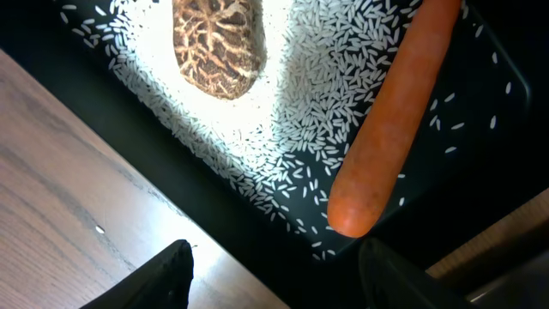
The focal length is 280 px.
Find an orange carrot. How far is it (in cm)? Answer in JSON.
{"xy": [395, 120], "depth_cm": 13.9}
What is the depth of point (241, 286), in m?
0.20
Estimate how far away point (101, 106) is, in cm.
14.3
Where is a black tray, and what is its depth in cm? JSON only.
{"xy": [256, 245], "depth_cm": 16.3}
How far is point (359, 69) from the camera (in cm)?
15.4
